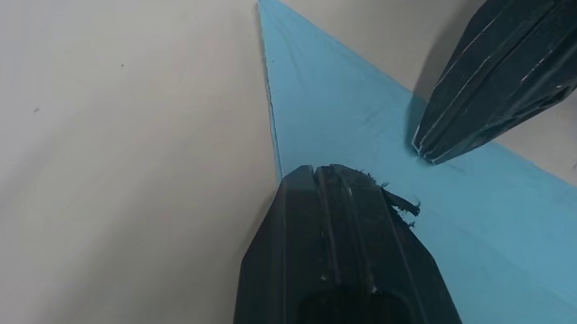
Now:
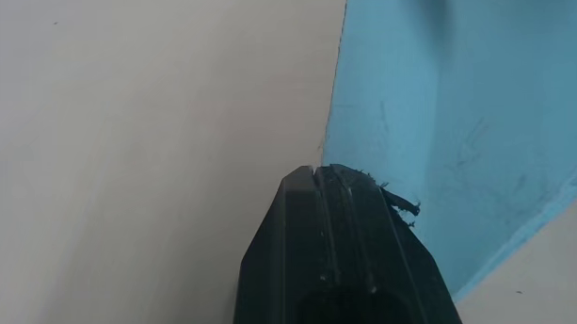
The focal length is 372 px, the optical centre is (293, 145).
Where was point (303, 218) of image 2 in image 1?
on the gripper
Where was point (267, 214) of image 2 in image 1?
on the gripper
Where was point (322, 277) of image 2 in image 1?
on the gripper
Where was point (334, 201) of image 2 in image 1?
on the gripper
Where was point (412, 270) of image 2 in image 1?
on the gripper
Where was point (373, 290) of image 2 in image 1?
on the gripper
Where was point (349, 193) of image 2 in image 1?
on the gripper
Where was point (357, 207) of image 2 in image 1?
on the gripper
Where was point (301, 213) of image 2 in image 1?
on the gripper
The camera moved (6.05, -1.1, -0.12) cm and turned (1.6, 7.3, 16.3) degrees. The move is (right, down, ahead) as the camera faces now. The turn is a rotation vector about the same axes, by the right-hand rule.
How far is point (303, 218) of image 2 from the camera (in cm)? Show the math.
Match in image 1: it moves with the camera, so can't triangulate
Depth ≈ 6.6 cm
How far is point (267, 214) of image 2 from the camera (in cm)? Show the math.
Match in image 1: it moves with the camera, so can't triangulate
Depth ≈ 7.5 cm
